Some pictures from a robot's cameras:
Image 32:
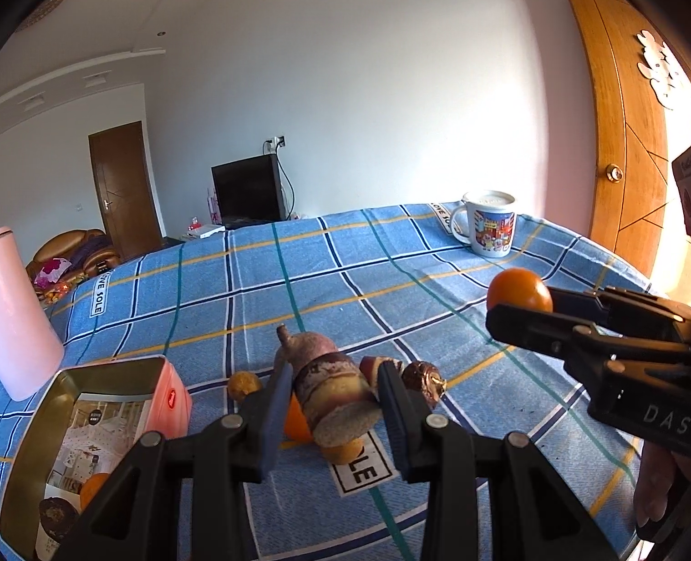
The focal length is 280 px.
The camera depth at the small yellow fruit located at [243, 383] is 19 cm.
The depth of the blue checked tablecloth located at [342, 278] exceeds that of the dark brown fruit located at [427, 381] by 21 cm.
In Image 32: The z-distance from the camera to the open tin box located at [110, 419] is 16 cm.
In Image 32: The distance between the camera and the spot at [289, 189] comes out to 171 cm.
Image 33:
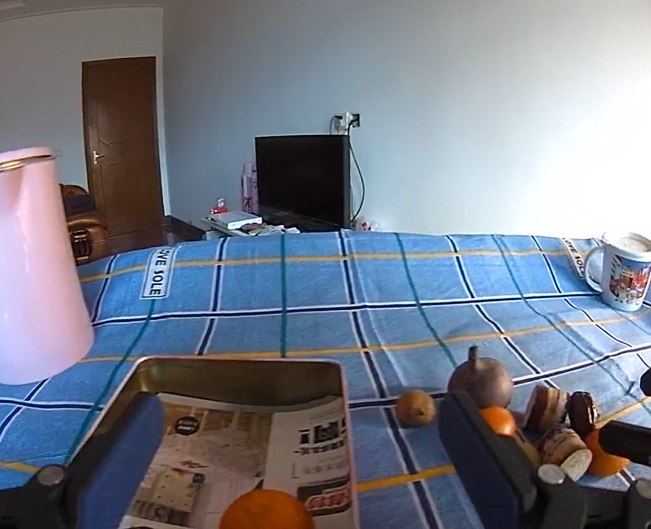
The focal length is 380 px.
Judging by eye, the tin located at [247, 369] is 26 cm from the camera.
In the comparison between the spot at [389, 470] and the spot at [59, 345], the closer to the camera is the spot at [389, 470].
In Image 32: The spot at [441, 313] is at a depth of 29 cm.
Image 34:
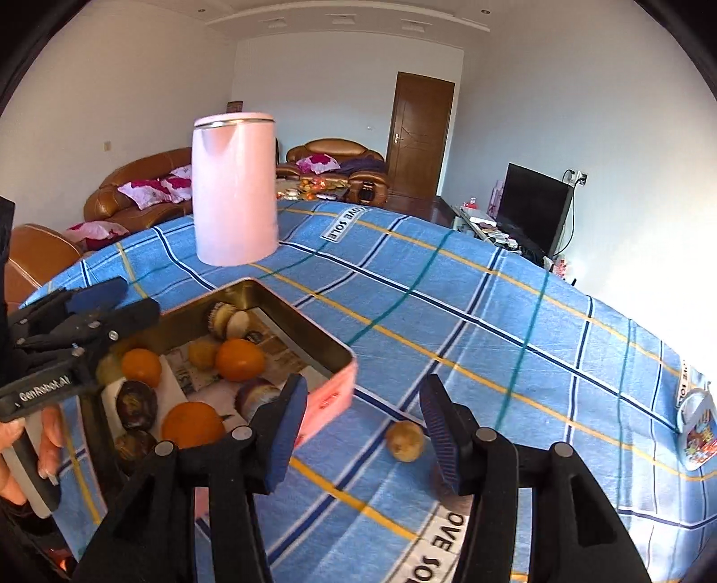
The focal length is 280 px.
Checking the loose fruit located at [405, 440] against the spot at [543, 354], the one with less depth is the loose fruit located at [405, 440].
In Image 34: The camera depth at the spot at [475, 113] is 259 cm.
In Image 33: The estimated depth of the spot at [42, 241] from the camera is 28 cm.
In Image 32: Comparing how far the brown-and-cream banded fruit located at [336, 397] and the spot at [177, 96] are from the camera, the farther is the spot at [177, 96].
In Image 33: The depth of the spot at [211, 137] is 306 cm.
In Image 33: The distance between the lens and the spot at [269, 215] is 224 cm.
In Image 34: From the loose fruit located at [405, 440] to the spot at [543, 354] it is 21 cm.
